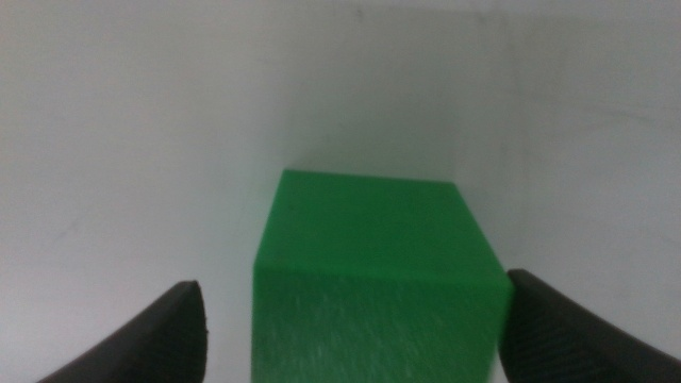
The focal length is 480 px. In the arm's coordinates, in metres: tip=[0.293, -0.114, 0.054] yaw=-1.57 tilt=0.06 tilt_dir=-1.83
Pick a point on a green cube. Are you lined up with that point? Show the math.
Green cube: pixel (378, 278)
Going straight down, the gripper lands at: (356, 317)
Offset right in the image: about 0.004 m
Offset up in the image: about 0.021 m
Image right, in the arm's axes = (cos(yaw), sin(yaw)) = (cos(-1.57), sin(-1.57)) = (0.001, -1.000)
Image up, in the arm's axes = (-sin(yaw), cos(yaw)) = (1.000, 0.001)
Move = offset right * image right + offset up * image up = 0.004 * (0.001, -1.000) + 0.021 * (1.000, 0.001) = (0.021, -0.004) m
Target = tip + move = (0.293, -0.114) + (0.021, -0.004) = (0.314, -0.118) m
Distance to move = sqrt(0.021^2 + (-0.004)^2) = 0.021 m
Lined up (within 0.02 m)? 0.021 >= 0.02, so no
